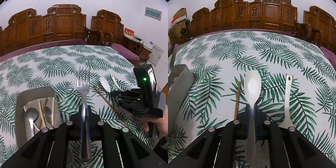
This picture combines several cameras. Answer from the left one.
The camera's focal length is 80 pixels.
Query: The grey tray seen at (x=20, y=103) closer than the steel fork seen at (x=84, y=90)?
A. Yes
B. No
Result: B
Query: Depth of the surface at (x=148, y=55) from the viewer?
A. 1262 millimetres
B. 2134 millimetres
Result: A
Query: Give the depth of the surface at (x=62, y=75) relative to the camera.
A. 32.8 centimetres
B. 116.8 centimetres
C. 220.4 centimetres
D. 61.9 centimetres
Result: A
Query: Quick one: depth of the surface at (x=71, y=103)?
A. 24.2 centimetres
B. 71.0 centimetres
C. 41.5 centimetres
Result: A
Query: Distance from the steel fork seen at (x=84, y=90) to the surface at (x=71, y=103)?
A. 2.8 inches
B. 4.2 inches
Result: B
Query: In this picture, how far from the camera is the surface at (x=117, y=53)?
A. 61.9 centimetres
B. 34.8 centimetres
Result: A
